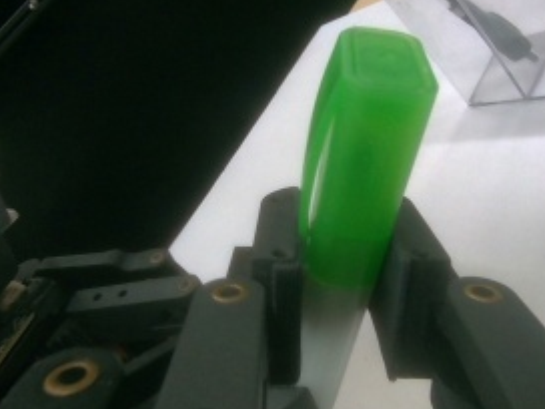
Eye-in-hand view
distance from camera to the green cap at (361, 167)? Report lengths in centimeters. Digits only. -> 7.2
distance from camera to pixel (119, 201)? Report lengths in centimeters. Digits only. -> 116.0
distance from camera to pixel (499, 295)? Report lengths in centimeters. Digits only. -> 6.8
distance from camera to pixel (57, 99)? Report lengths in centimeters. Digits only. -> 107.5
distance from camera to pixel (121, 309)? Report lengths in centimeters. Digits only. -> 15.1
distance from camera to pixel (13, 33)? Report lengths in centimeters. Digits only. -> 103.2
